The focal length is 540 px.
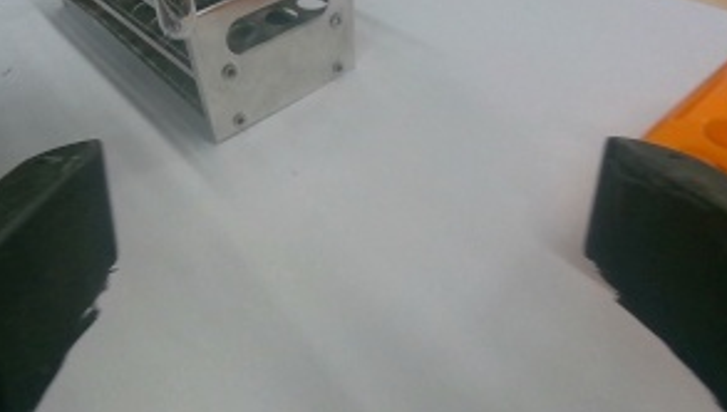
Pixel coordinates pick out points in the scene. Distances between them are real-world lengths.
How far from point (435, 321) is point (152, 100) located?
0.21 meters

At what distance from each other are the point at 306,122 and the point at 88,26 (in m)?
0.21

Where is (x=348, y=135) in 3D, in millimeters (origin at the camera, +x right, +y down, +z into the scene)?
(-8, -38, 285)

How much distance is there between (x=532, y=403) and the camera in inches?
7.44

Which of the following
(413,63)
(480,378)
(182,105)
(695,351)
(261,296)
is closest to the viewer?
(695,351)

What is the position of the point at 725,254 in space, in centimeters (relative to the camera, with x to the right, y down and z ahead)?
(4.7, 0.6, 7.5)

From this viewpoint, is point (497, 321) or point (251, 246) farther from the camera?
point (251, 246)

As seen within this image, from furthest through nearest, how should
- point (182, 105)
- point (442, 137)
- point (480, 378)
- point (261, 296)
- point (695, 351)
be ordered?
point (182, 105) > point (442, 137) > point (261, 296) > point (480, 378) > point (695, 351)

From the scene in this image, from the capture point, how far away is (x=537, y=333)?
0.676 feet

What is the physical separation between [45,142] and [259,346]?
185 millimetres

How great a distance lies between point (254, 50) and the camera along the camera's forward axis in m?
0.27

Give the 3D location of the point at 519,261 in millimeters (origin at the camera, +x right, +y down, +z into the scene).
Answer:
(63, 22, 228)

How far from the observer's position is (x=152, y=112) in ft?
0.99

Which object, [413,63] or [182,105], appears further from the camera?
[413,63]

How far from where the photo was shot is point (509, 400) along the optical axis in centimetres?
19.0

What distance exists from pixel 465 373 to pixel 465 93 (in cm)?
16.5

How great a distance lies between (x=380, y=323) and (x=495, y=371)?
0.141 ft

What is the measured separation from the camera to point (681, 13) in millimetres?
354

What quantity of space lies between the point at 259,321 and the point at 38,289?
0.14m

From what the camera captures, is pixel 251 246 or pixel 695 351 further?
pixel 251 246

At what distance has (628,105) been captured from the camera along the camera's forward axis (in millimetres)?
294

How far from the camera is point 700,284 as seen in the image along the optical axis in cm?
7.9

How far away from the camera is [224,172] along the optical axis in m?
0.27
